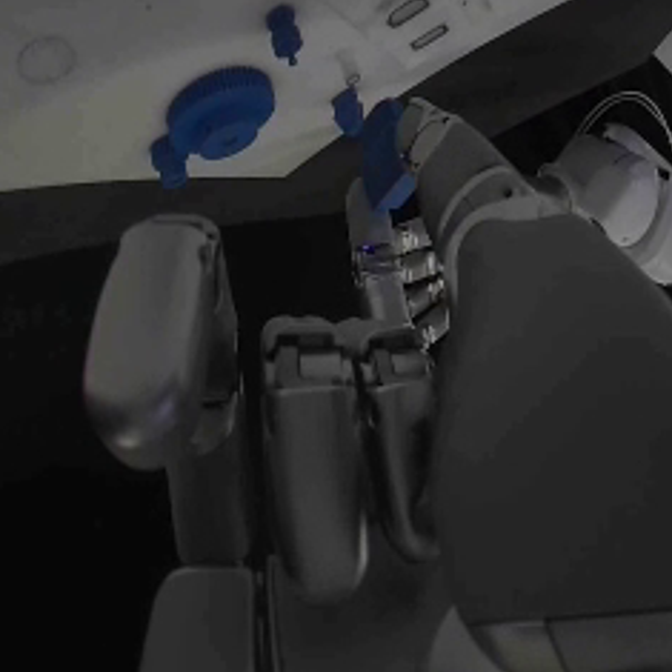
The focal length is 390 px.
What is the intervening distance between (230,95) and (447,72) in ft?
0.670

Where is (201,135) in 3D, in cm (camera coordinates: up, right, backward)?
(8.3, -7.7, -20.0)

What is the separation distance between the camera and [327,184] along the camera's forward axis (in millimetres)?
502

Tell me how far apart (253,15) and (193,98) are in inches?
1.93

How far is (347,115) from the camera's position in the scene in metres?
0.265

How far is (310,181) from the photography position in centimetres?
45.5

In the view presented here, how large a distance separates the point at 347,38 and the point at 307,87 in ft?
0.157

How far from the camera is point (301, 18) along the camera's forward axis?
16.5 cm

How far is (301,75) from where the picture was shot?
8.64 inches

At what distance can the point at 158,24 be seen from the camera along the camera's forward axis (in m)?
0.132

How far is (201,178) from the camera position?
0.310 m

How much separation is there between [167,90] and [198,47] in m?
0.029

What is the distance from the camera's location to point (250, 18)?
152 millimetres

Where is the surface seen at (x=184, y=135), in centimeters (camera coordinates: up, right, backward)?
(8.3, -8.7, -19.9)

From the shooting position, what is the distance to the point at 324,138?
1.119 feet

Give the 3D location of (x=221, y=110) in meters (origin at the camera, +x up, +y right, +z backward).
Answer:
(0.091, -0.065, -0.191)

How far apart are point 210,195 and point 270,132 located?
0.102 m

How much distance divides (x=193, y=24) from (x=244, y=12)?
0.023 metres
